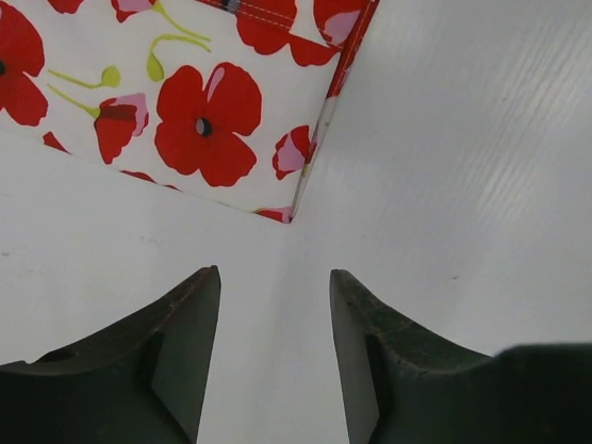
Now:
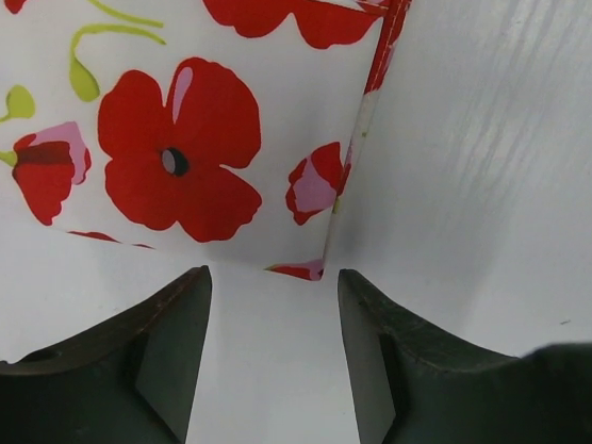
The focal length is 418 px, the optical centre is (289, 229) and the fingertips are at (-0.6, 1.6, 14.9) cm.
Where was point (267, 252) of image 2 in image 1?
[256, 199]
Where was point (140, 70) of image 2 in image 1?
[191, 66]
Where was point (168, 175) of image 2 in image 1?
[198, 135]
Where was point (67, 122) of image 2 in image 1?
[139, 93]
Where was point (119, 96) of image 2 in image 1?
[175, 80]
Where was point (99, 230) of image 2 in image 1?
[143, 171]
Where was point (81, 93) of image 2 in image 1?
[152, 75]
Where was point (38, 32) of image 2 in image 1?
[133, 35]
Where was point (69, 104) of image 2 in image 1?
[143, 82]
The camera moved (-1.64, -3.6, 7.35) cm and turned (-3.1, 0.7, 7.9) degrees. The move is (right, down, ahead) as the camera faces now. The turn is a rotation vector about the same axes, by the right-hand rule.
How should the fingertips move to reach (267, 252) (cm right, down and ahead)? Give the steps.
In image 1: (256, 199)
Lens distortion: small
Without the rotation = (256, 199) rotated by (3.1, -0.7, -7.9) degrees = (245, 181)
Shift in y = 181 - 252 = -71 px
Pixels from centre = 181 - 229 = -48 px
Depth = (focal length × move down - pixels from centre × move ahead) / shift = (418 × (-3.6) - (-48) × 7.35) / (-71) = (-1504.8 - (-352.8)) / (-71) = -1152 / (-71) = 16.2 cm
Right of the camera = (x - centre x) × depth / focal length = (267 - 289) × 16.2 / 418 = -0.9 cm
Down from the camera = (y - centre y) × depth / focal length = (252 - 229) × 16.2 / 418 = 0.9 cm
Offset = (right, down, depth) - fingertips = (-0.9, 0.9, 16.2) - (-0.6, 1.6, 14.9) = (-0.3, -0.7, 1.3) cm
Is that point where the fingertips would close? maybe
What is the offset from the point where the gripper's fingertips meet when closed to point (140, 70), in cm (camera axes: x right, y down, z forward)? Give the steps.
In image 1: (191, 66)
Lens distortion: small
Without the rotation = (191, 66) rotated by (3.1, -0.7, -7.9) degrees = (160, 55)
Shift in x = 160 - 140 = 20 px
Pixels from centre = 160 - 289 = -129 px
Depth = (focal length × move right - pixels from centre × move ahead) / shift = (418 × (-1.64) - (-129) × 7.35) / 20 = (-685.52 - (-948.15)) / 20 = 262.63 / 20 = 13.1 cm
Right of the camera = (x - centre x) × depth / focal length = (140 - 289) × 13.1 / 418 = -4.7 cm
Down from the camera = (y - centre y) × depth / focal length = (70 - 229) × 13.1 / 418 = -5.0 cm
Offset = (right, down, depth) - fingertips = (-4.7, -5.0, 13.1) - (-0.6, 1.6, 14.9) = (-4.1, -6.6, -1.8) cm
Is that point where the fingertips would close? no
